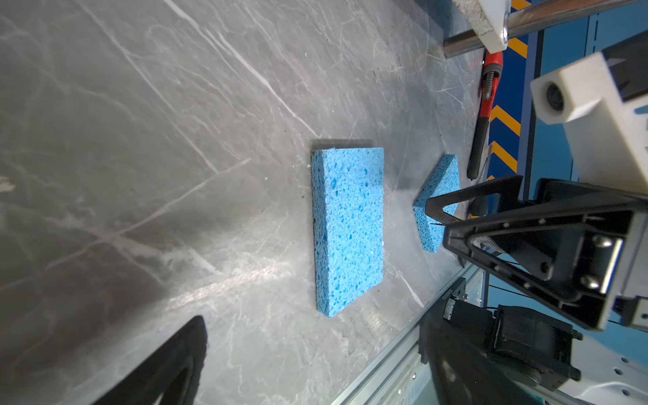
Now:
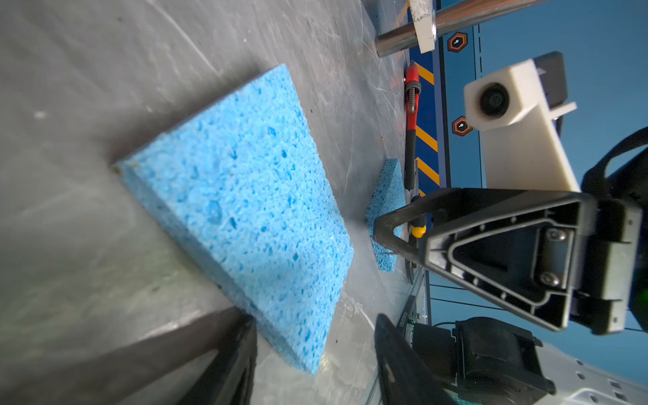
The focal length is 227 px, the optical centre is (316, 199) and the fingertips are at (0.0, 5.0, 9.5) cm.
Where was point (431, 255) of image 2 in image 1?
[452, 242]
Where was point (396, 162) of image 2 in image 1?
[453, 158]
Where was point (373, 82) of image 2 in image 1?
[435, 87]
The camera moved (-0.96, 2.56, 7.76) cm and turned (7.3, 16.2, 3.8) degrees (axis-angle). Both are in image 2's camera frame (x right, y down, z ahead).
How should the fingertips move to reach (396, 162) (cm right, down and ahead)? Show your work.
Match in image 1: (453, 158)
Lens distortion: small
With the camera's turn undone = (453, 158) rotated by (-7.3, -16.2, -3.8) degrees = (373, 185)
Disparity in x = 373 - 396 = -23 px
Pixels from centre = 373 - 316 = 57 px
Depth = (focal length · move right - pixels from centre · move ahead) / disparity = (227 · (-0.96) - 57 · 7.76) / (-23) = (-217.92 - 442.32) / (-23) = -660.24 / (-23) = 28.7 cm
Right of the camera ≈ 10.1 cm
Down from the camera ≈ -4.4 cm
Offset = (right, down, depth) - fingertips = (10.1, -4.4, 28.7) - (0.0, 5.0, 9.5) = (10.1, -9.4, 19.2) cm
Between the fingers? no
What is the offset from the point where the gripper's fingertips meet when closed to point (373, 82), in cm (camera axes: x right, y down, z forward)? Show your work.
Match in image 1: (435, 87)
Lens distortion: small
With the camera's turn undone = (435, 87) rotated by (-7.3, -16.2, -3.8) degrees = (353, 125)
Disparity in y = 125 - 82 = 43 px
Pixels from centre = 125 - 199 = -74 px
Depth = (focal length · move down - pixels from centre · move ahead) / disparity = (227 · 2.56 - (-74) · 7.76) / 43 = (581.12 - (-574.24)) / 43 = 1155.36 / 43 = 26.9 cm
Right of the camera ≈ 6.7 cm
Down from the camera ≈ -13.0 cm
Offset = (right, down, depth) - fingertips = (6.7, -13.0, 26.9) - (0.0, 5.0, 9.5) = (6.7, -18.0, 17.4) cm
Between the fingers? no
